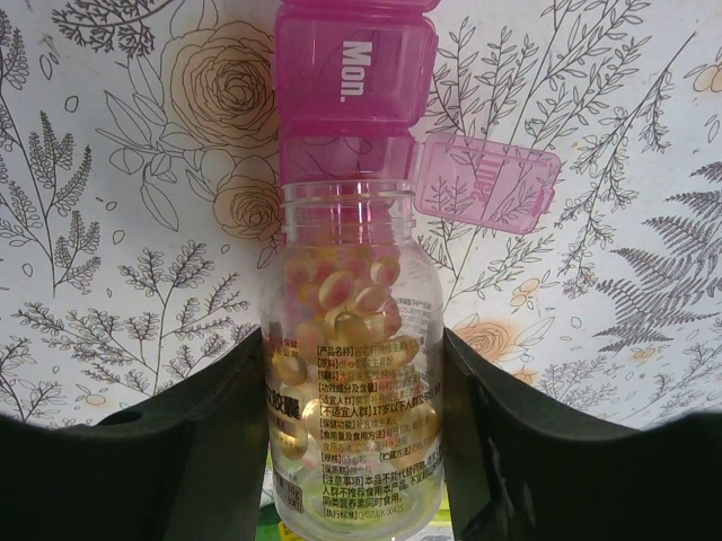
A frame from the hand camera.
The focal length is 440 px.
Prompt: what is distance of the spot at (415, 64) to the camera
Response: 111 millimetres

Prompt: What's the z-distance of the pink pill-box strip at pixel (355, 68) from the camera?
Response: 108 millimetres

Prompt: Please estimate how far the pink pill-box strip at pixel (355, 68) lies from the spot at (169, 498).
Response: 98 millimetres

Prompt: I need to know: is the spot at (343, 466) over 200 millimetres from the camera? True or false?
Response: false

